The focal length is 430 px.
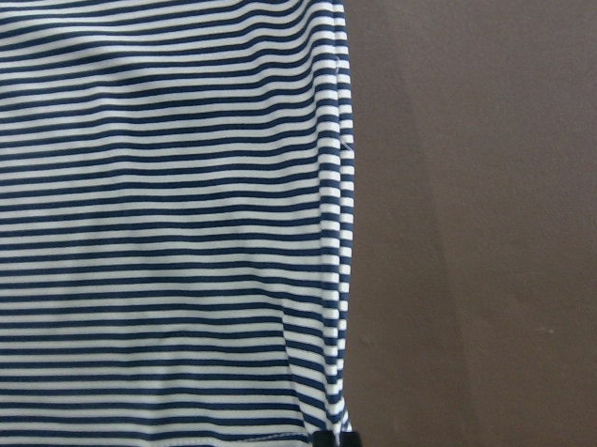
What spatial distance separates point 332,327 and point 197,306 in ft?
0.20

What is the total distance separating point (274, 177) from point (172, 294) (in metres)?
0.07

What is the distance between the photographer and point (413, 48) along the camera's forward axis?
7.68 inches

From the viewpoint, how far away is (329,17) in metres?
0.20

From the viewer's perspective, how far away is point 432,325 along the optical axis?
0.19m

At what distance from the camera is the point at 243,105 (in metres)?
0.21

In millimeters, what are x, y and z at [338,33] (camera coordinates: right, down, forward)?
(18, -87, 197)

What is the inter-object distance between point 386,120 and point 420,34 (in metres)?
0.04

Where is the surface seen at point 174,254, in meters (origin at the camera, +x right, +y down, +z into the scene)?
(-0.055, 0.014, 0.194)

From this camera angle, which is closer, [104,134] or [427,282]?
[427,282]

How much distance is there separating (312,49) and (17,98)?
0.15 meters

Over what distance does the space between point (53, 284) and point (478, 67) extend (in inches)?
8.53

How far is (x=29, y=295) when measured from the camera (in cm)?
20.3

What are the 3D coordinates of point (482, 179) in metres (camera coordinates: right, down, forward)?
(0.080, -0.019, 0.188)

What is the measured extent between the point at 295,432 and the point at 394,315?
0.06m

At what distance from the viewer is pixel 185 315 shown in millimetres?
190

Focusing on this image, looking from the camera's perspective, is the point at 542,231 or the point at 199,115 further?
the point at 199,115

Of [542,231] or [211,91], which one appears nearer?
[542,231]

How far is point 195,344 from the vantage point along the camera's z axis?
7.44 inches

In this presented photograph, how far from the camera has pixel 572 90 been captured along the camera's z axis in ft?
0.61

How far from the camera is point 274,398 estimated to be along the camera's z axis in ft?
0.59
